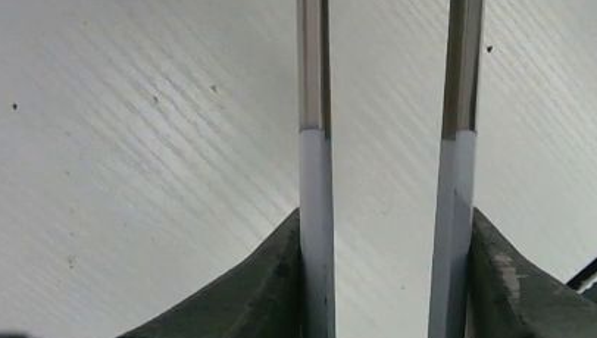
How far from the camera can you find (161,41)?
0.227 m

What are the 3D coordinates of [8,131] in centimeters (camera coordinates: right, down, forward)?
(-9.9, -1.3, 23.7)

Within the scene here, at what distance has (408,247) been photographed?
25.5cm

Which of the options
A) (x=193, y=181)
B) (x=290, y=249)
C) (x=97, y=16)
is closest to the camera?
(x=290, y=249)

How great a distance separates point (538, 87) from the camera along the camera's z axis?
0.769ft

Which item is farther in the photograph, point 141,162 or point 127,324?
point 127,324

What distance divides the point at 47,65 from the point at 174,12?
0.152 ft

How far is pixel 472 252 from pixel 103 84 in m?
0.161

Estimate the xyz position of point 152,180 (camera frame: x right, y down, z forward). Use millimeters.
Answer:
(-52, 4, 244)

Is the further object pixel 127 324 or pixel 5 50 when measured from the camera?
pixel 127 324

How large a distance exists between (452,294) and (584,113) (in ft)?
0.525

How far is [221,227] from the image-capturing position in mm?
251

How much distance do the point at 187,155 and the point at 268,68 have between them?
4.4 cm

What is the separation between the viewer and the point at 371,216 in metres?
0.251

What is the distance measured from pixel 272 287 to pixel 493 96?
16.5 centimetres

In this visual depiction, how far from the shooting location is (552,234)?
255 mm

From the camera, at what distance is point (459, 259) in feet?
0.363

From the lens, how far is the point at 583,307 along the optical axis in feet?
0.278

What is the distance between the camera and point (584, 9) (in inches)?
8.85

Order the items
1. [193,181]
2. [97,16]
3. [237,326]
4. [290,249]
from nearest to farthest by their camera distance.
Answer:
[237,326]
[290,249]
[97,16]
[193,181]

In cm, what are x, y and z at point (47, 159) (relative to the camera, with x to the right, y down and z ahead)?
(-8.7, -0.4, 24.1)

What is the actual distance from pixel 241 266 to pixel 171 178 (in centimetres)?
14.0
